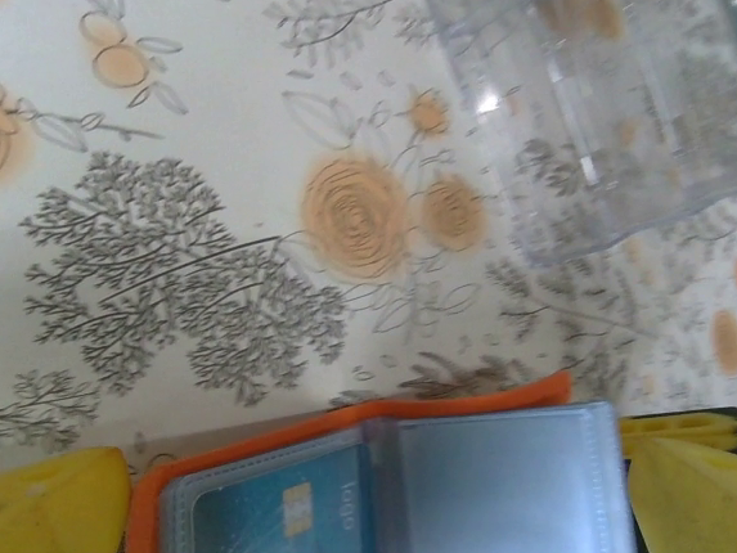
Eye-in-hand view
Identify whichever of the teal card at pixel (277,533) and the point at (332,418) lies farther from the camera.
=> the point at (332,418)
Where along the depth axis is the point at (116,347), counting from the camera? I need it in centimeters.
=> 11.9 centimeters
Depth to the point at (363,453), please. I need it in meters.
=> 0.144 meters
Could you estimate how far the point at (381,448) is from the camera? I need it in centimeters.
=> 14.6 centimeters
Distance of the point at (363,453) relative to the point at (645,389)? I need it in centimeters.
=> 16.6 centimeters
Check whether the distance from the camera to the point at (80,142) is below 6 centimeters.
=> no
